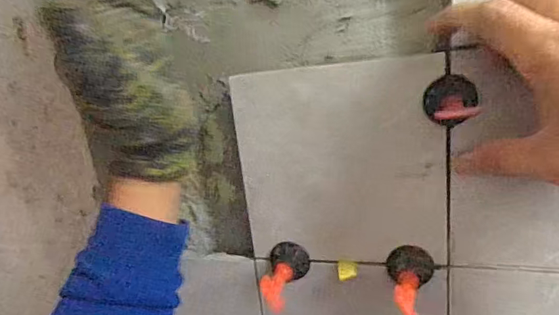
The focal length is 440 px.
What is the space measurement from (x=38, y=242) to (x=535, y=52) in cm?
39.5

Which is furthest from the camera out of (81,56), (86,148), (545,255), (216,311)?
(216,311)

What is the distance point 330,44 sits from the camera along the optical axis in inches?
12.48

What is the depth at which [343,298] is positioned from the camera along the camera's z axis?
1.134 ft

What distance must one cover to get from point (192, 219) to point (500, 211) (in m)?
0.25

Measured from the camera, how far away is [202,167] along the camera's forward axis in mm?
381

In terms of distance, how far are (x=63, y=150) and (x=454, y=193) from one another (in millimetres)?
288

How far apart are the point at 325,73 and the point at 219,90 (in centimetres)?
9.2

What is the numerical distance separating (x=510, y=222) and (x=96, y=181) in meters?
0.30

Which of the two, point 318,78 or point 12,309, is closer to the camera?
point 318,78

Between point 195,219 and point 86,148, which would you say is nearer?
point 86,148

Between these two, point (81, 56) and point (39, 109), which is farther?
point (39, 109)

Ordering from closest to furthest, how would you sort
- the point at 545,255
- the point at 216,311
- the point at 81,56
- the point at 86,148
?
the point at 81,56, the point at 545,255, the point at 86,148, the point at 216,311

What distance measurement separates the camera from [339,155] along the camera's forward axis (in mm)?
319

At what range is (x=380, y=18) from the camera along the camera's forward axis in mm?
304

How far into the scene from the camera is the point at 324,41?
31.8 cm

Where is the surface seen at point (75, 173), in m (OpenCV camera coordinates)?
(-0.158, 0.013, 0.341)

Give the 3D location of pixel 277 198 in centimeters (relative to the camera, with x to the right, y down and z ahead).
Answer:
(-0.2, 3.2, 34.1)

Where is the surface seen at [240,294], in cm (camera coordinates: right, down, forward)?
(-3.4, 12.1, 38.5)

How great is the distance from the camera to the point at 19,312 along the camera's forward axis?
1.439ft

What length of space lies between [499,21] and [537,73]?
32 mm

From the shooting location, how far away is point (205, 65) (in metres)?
0.35

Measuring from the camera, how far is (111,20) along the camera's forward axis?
28.7 centimetres
